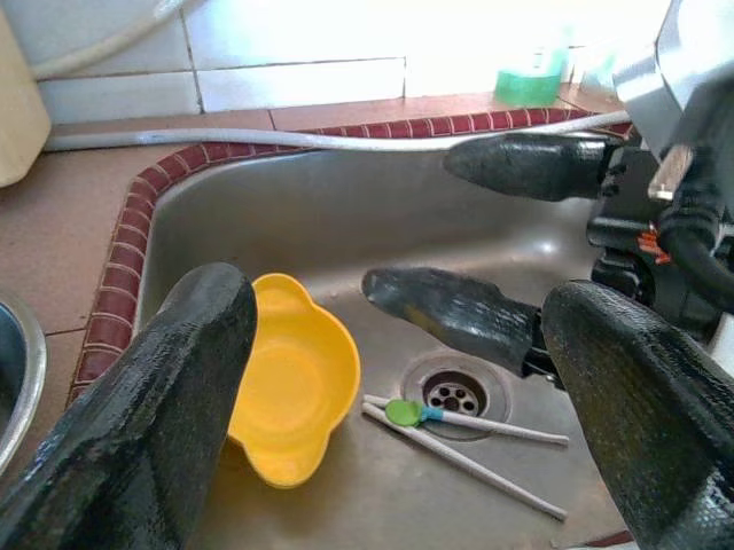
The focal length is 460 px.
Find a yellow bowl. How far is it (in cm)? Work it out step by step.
Pixel: (294, 390)
Edges: (280, 488), (312, 297)
Apparent size = sqrt((312 - 280)**2 + (488 - 297)**2) = 194 px
Physical size ~ 13.0 cm
Distance = focal length * physical size / apparent size = 460 * 13.0 / 194 = 30.8 cm
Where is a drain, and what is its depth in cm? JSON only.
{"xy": [457, 393], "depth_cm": 38.6}
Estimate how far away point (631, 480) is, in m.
0.071
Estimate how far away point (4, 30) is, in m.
0.291
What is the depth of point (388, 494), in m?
0.311
